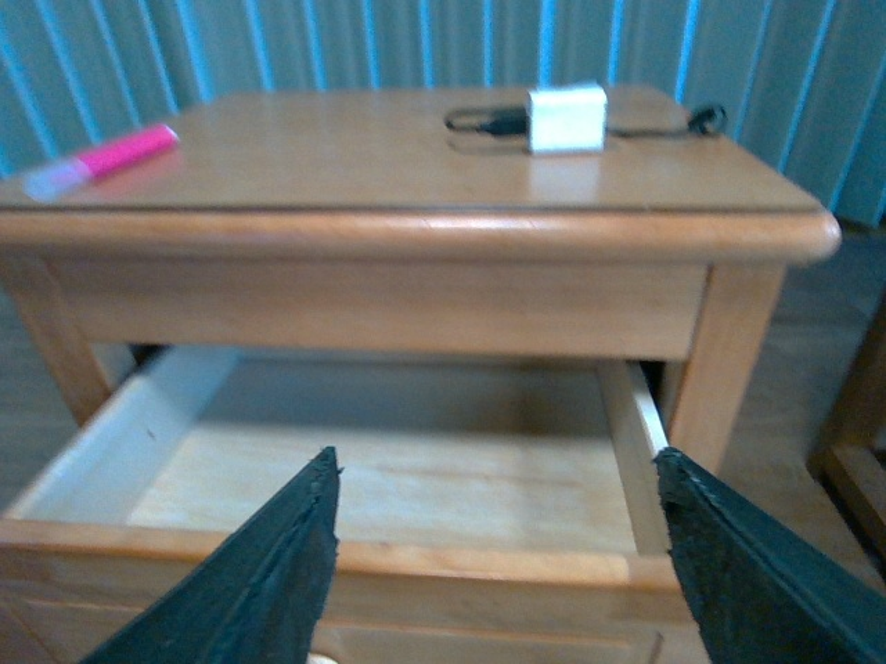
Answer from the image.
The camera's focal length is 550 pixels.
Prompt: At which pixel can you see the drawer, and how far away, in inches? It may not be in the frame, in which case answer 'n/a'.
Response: (112, 443), 14.0 inches

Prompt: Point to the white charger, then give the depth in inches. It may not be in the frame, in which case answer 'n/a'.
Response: (565, 116), 13.8 inches

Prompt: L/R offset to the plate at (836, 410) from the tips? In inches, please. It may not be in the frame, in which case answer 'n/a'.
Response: n/a

